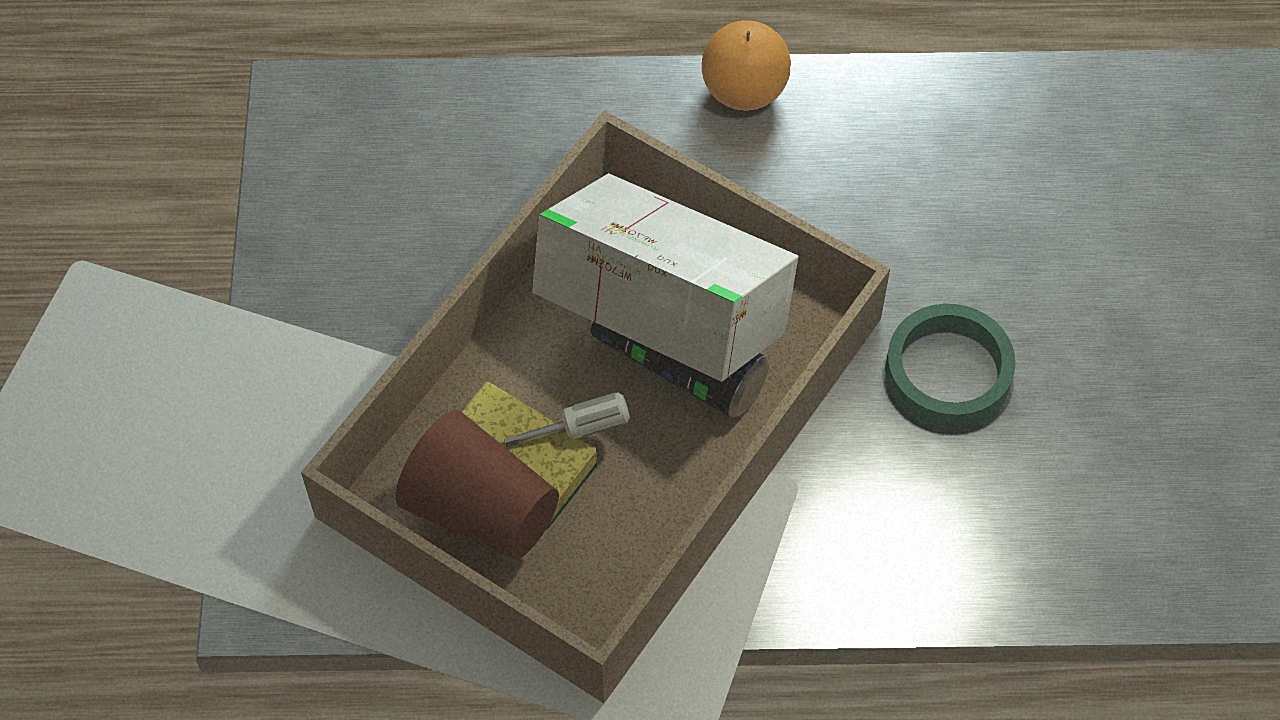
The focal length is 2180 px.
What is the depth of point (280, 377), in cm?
167.2
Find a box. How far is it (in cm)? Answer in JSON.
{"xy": [664, 275], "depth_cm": 154.1}
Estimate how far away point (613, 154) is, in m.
1.731
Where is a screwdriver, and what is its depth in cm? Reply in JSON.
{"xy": [582, 419], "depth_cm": 158.9}
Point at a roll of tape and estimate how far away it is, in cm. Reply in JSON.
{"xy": [964, 325], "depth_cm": 168.0}
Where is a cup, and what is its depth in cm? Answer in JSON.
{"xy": [475, 487], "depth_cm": 151.9}
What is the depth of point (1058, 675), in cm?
245.3
